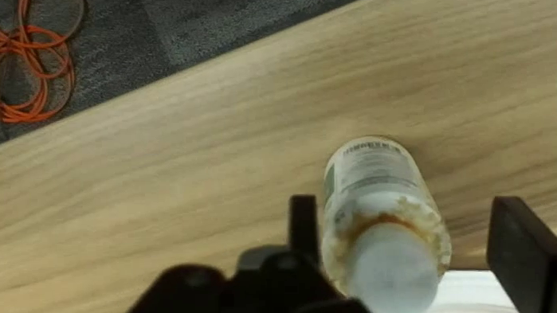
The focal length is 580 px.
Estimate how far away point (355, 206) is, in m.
0.185
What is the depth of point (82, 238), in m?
0.277
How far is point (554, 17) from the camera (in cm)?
23.7
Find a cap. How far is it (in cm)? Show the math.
Position in the image: (390, 264)
Endpoints: (356, 240), (430, 305)
Size in pixels = sqrt((430 - 356)^2 + (305 - 240)^2) = 98 px
True size: about 2.8 cm
Depth = focal length * true size / size in pixels = 580 * 2.8 / 98 = 16.6 cm
